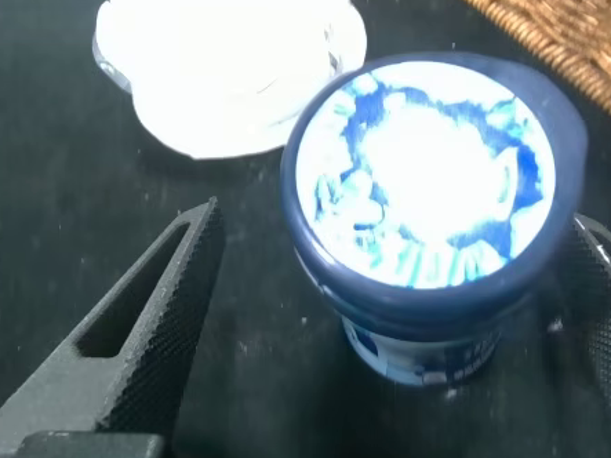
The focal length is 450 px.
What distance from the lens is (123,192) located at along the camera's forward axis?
0.178 meters

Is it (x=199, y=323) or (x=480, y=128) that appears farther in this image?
(x=199, y=323)

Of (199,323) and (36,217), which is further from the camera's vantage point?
(36,217)

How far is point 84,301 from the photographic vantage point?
0.159 m

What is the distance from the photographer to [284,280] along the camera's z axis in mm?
149

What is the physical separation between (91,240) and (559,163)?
0.512ft

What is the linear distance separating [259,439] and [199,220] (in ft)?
0.215

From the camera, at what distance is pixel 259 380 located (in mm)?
136

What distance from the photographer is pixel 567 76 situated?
0.157 m

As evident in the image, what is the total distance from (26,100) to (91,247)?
88 millimetres

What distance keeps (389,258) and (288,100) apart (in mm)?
109

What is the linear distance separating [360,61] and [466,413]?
0.419ft

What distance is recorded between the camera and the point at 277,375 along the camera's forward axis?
0.444 ft

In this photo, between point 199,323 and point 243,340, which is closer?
point 199,323

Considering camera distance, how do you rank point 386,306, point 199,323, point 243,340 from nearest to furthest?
point 386,306 < point 199,323 < point 243,340

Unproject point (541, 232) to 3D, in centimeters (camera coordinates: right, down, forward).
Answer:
(3.2, 0.0, 5.8)

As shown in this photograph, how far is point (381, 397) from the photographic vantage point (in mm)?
125

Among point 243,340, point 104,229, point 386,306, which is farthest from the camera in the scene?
point 104,229

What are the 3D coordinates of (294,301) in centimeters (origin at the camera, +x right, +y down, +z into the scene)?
(-0.3, 2.3, 14.5)

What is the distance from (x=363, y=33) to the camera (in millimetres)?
168

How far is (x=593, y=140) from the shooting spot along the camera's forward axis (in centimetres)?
14.4

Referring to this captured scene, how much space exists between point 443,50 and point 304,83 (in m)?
0.066

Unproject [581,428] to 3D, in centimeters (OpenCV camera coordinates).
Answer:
(7.2, 5.2, 10.8)
